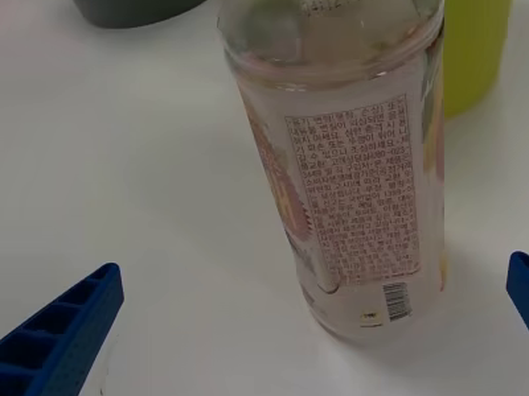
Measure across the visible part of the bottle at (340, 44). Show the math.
Physical span ≈ 6.0 cm
Endpoints: (236, 78), (444, 12)
Apparent span = sqrt((444 - 236)^2 + (78 - 12)^2) = 218 px
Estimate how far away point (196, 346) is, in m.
0.232
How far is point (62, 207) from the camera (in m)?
0.314
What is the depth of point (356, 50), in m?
0.128
